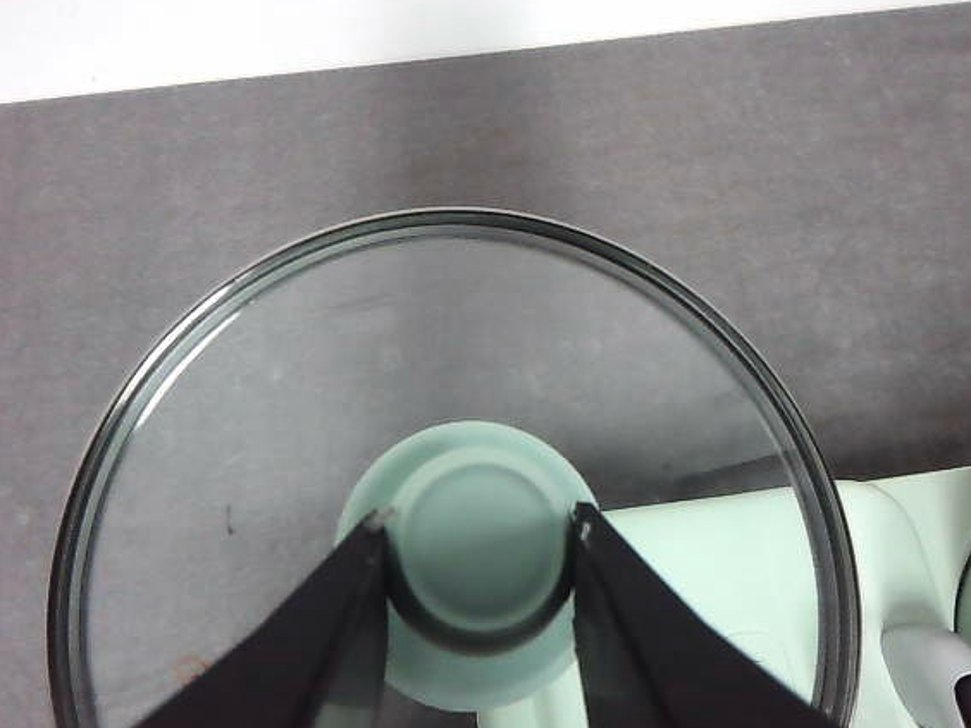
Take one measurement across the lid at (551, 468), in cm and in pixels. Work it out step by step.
Actual size: about 15.7 cm
Edges: (75, 486), (820, 459)
Size in pixels = sqrt((820 - 75)^2 + (486 - 459)^2) = 745 px
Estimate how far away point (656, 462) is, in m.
0.406
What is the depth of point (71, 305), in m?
0.449
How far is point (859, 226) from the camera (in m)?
0.471
